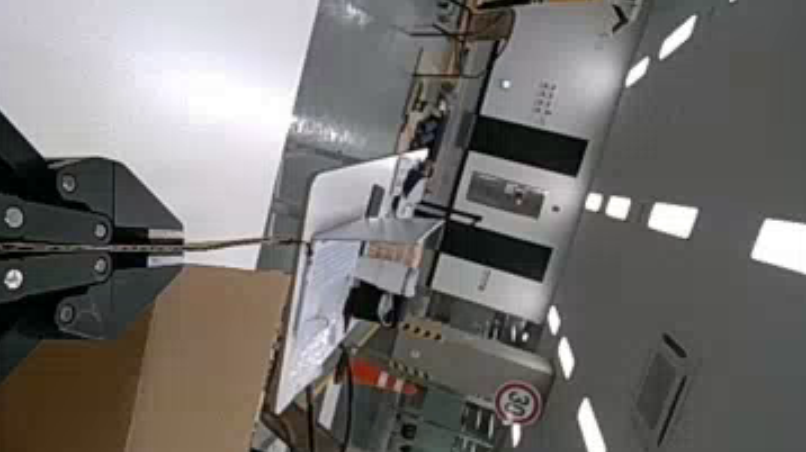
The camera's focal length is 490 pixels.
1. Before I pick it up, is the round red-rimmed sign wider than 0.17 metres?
yes
